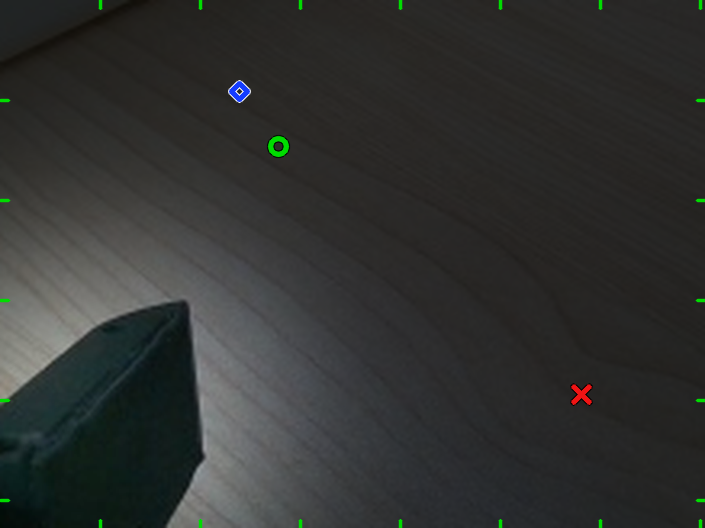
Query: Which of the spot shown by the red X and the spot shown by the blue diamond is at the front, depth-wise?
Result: the spot shown by the red X
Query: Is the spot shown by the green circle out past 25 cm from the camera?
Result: no
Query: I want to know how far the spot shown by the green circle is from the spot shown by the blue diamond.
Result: ~2.8 cm
